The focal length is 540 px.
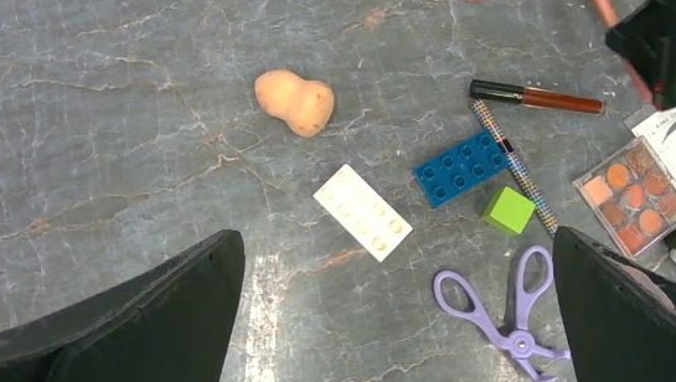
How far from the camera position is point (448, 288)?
37.0cm

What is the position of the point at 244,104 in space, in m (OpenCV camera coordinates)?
(-0.065, -0.062, 0.391)

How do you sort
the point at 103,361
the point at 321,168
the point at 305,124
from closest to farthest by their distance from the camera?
the point at 103,361
the point at 305,124
the point at 321,168

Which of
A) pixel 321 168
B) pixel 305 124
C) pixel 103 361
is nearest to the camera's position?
pixel 103 361

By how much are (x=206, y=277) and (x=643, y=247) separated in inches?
13.85

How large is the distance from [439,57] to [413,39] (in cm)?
2.4

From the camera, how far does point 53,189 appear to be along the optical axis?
38.3 centimetres

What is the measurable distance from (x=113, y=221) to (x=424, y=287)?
0.706ft

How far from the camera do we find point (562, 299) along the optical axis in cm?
13.4

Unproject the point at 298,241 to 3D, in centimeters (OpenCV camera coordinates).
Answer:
(-2.6, 3.4, 37.6)

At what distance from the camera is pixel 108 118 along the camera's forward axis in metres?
0.390

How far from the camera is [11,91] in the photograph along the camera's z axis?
393 millimetres

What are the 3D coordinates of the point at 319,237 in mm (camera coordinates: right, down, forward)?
(-12, 32, 377)

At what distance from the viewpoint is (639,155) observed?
0.380 m

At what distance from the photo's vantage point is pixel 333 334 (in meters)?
0.367

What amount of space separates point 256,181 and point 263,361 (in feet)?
0.396

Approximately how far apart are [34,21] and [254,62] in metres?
0.156

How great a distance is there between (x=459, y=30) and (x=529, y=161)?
0.372 ft

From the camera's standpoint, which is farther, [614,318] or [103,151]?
[103,151]

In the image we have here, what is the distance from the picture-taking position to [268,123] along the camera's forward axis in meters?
0.388

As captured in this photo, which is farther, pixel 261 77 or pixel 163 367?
pixel 261 77

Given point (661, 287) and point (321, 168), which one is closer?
point (661, 287)

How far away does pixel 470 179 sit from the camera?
0.372 metres
